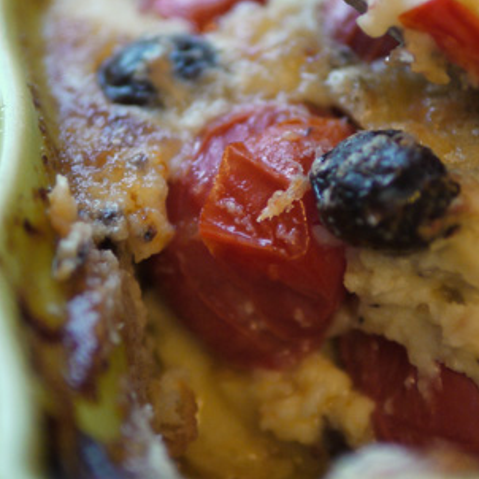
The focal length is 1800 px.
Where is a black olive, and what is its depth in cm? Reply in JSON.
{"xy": [383, 191], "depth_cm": 20.4}
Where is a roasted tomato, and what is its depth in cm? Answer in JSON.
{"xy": [252, 237], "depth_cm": 21.3}
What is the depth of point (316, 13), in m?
0.242
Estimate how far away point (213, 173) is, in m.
0.220
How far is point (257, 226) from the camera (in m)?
0.213
